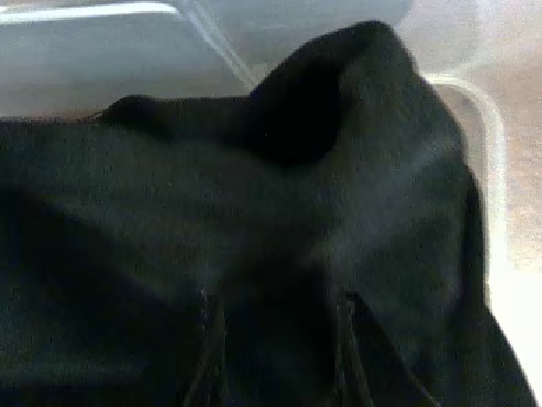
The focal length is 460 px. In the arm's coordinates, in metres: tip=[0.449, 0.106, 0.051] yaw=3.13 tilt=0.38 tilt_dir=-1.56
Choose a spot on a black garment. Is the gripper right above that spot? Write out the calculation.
Black garment: pixel (189, 252)
Where the gripper would land: (262, 265)
Gap right in the image ≈ -0.022 m
Gap up in the image ≈ 0.003 m
Image right, in the arm's axes = (cos(yaw), sin(yaw)) = (cos(3.13), sin(3.13)) = (-1.000, 0.012)
Image up, in the arm's axes = (-sin(yaw), cos(yaw)) = (-0.012, -1.000)
Move = gap right * image right + gap up * image up = -0.022 * (-1.000, 0.012) + 0.003 * (-0.012, -1.000) = (0.022, -0.003) m
Goal = tip + move = (0.449, 0.106) + (0.022, -0.003) = (0.471, 0.103) m
Distance to move = sqrt(0.022^2 + (-0.003)^2) = 0.022 m
Lined up (within 0.02 m)? 0.022 >= 0.02, so no
